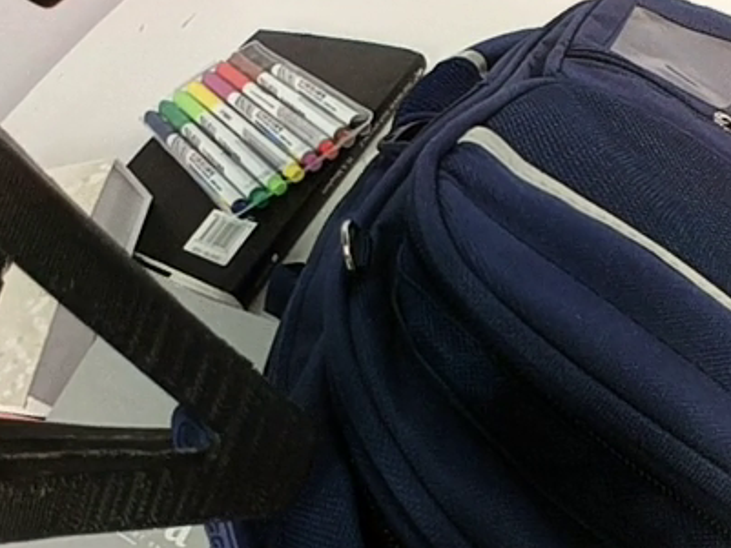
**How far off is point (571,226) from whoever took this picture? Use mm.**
That's 137 mm.

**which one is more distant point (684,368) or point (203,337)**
I think point (684,368).

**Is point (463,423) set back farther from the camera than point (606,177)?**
no

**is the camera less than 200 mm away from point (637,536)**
yes

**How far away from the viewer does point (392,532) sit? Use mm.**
102 mm, roughly.

